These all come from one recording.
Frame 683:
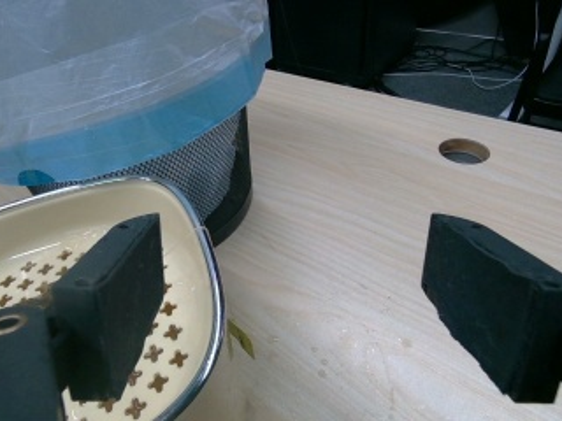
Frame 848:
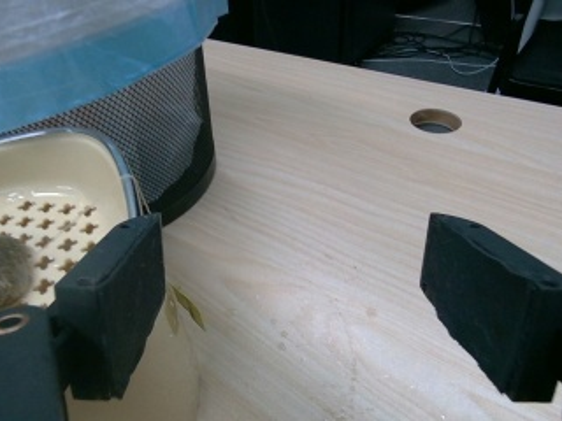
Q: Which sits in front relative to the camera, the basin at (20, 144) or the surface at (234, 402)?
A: The basin at (20, 144).
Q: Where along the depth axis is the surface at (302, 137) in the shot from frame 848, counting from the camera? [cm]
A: 39.7 centimeters.
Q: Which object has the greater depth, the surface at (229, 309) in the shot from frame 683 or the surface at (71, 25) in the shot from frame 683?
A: The surface at (229, 309) in the shot from frame 683.
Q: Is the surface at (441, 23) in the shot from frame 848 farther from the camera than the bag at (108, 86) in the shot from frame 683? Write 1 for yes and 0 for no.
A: 1
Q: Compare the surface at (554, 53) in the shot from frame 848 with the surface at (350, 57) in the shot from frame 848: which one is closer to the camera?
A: The surface at (554, 53) in the shot from frame 848.
